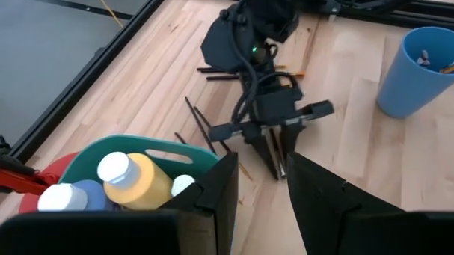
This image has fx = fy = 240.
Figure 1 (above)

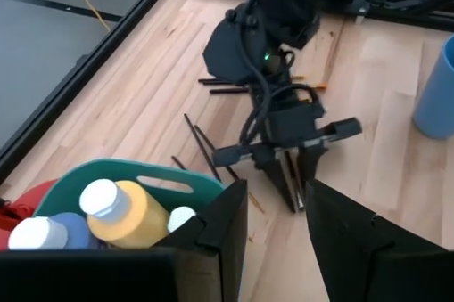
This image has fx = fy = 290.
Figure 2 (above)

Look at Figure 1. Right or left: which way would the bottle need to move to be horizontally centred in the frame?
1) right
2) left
1)
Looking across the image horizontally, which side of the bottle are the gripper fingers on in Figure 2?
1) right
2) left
1)
